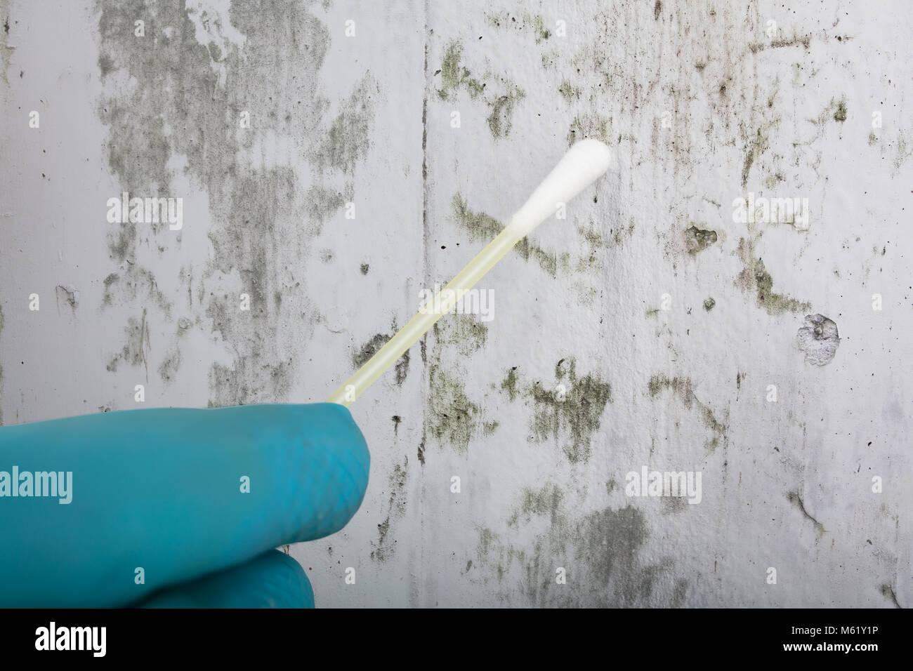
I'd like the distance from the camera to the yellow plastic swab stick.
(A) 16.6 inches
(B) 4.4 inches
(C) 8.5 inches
B
